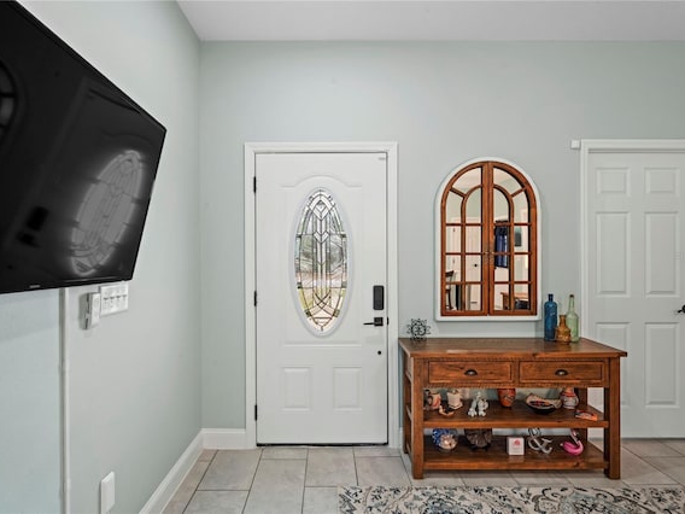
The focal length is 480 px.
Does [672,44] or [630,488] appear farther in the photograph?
[672,44]

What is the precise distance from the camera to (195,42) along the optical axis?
3.09m

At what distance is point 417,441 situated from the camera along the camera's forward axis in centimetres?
274

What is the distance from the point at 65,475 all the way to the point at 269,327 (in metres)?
1.73

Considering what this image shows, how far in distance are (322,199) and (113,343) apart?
169 centimetres

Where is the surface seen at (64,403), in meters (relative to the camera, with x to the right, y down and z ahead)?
(-0.92, 0.48, 1.55)

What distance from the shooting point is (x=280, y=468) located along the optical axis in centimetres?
289

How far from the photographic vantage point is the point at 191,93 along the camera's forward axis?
2985 millimetres

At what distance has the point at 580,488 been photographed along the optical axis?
105 inches

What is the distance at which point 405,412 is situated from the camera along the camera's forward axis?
10.2 feet

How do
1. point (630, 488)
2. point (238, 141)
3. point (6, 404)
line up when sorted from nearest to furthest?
point (6, 404) → point (630, 488) → point (238, 141)

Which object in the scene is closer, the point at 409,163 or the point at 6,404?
the point at 6,404

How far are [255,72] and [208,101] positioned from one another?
0.37 meters

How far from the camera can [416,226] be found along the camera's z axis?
10.6ft

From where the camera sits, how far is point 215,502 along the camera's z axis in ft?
8.17

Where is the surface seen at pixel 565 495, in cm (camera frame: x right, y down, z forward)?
(119, 127, 257)

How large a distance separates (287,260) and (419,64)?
62.5 inches

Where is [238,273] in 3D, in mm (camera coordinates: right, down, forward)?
(-708, 110, 3213)

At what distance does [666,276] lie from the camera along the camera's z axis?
3.33 metres

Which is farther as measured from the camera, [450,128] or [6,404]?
[450,128]

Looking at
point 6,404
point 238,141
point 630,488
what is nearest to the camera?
point 6,404

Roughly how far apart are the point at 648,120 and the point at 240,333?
312 cm

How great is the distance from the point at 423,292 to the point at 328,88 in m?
1.51
